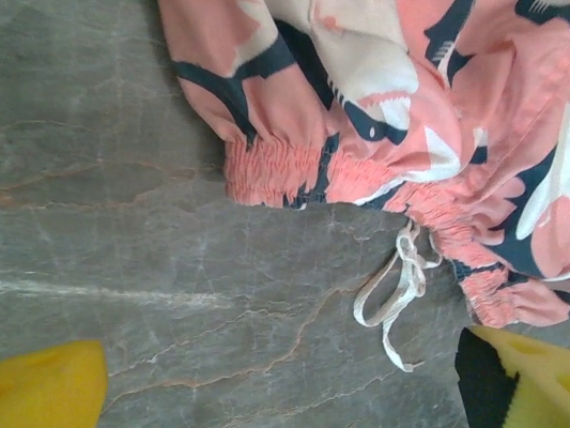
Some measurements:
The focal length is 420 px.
Would the hand remain short of the waistband at (290, 166) following a 130 millimetres forward move along its axis? (Y/N)

N

left/right + up/down from the gripper axis to the waistband at (290, 166)
(Unit: mm) Roughly is fine. Number only. Use signs: + is left and down.

-4, -10

